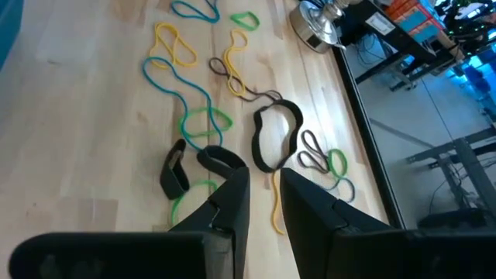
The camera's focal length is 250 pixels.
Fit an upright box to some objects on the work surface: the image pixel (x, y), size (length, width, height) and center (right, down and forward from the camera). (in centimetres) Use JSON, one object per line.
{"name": "black elastic band", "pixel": [174, 182], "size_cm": [5.5, 2.2, 2.0], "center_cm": [-7.4, 3.0, 24.9]}

